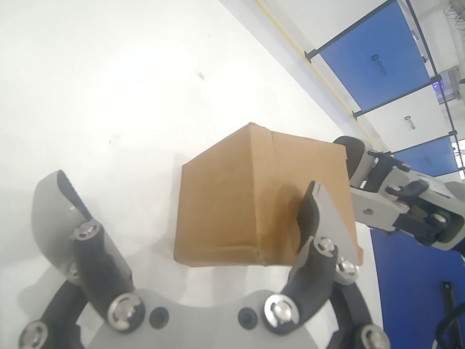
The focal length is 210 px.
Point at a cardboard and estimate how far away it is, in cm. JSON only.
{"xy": [243, 190], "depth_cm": 11.4}
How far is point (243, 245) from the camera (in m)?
0.103
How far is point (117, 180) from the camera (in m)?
0.144
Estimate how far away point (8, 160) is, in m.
0.109
